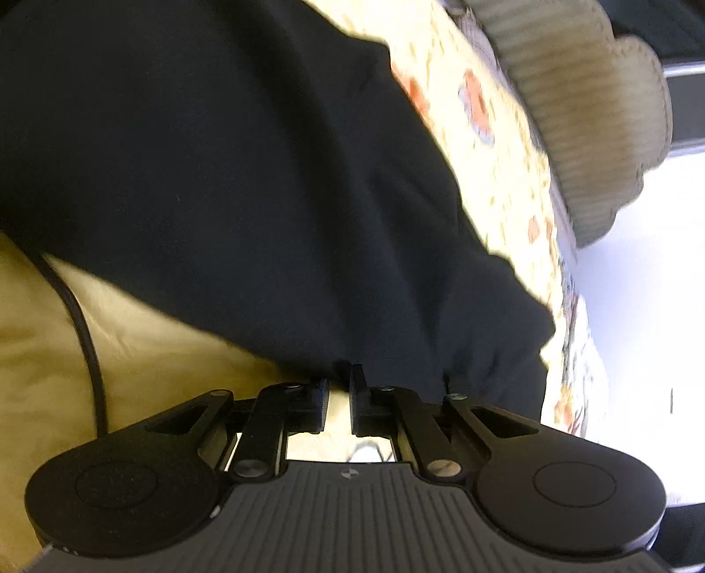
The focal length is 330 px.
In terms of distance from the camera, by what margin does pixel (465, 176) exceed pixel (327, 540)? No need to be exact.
Estimated 0.27 m.

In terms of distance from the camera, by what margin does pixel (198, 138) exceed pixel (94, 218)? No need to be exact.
Estimated 0.03 m.

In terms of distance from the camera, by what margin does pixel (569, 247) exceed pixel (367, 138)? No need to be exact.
Estimated 1.18 m.

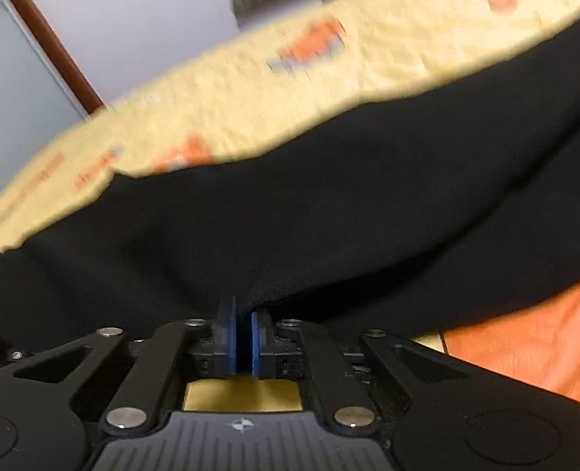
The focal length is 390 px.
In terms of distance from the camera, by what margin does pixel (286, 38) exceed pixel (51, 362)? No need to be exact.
Estimated 0.47 m.

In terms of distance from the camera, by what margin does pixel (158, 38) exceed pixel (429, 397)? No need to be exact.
Estimated 1.22 m.

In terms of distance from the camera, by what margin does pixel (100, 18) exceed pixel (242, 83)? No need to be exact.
Estimated 0.76 m.

